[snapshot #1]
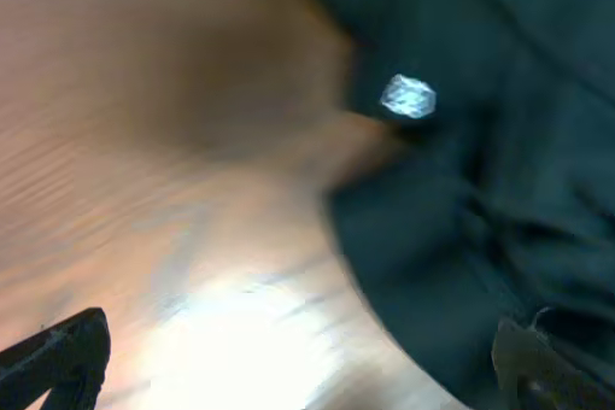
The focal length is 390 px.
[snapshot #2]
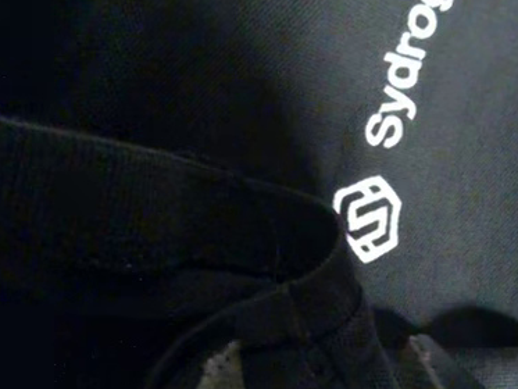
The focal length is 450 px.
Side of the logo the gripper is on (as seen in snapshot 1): left
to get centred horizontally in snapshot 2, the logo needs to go left.
